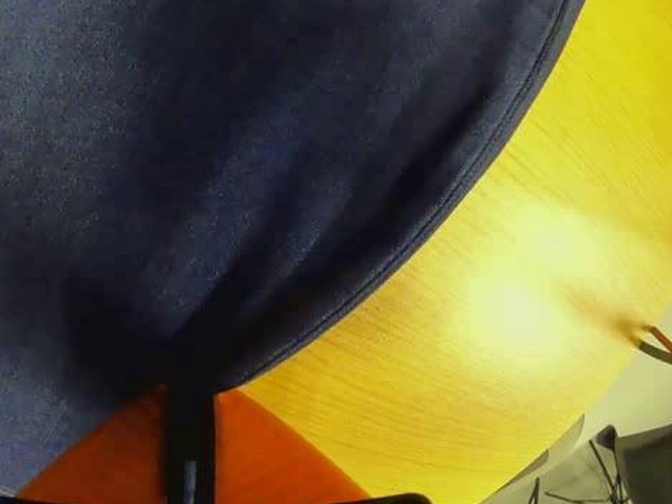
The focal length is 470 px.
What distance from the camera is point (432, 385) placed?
0.17 m

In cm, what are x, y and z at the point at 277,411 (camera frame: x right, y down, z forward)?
(-1.7, 6.4, 15.3)

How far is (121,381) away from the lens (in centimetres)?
13.2

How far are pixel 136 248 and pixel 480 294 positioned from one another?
0.12m

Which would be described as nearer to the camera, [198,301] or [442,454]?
[198,301]

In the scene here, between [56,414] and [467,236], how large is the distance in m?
0.15

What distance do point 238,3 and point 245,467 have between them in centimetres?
13.3

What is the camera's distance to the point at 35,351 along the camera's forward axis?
120mm

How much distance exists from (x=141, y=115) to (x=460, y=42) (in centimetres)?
9.8

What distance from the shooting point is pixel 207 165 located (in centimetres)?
11.7

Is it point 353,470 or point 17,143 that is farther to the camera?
point 353,470

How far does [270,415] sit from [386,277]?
0.06m

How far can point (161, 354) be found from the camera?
13.2 centimetres

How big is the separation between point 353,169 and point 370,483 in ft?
0.50

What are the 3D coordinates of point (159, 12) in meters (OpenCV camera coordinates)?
(-0.043, -0.072, 0.099)

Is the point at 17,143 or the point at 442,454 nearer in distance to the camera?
the point at 17,143

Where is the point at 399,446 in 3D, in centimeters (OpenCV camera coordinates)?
(3.2, 9.1, 17.7)

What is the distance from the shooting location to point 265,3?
0.348 feet

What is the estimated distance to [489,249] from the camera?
0.15 metres

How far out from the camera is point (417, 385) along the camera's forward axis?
0.17 metres

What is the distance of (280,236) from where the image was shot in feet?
0.43
